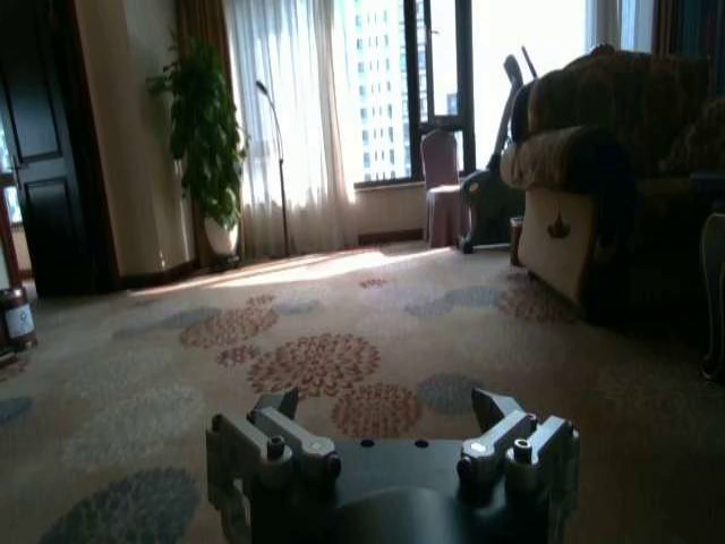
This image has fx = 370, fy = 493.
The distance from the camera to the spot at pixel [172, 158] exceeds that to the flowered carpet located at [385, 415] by 2.5 meters.
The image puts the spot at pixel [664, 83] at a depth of 2.0 meters.
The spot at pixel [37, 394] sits 1.6 meters from the camera.
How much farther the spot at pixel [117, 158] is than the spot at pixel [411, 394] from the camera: 2.0 meters.
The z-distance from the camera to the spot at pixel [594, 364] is 1.4 meters.
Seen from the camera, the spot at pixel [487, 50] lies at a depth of 4.0 meters.
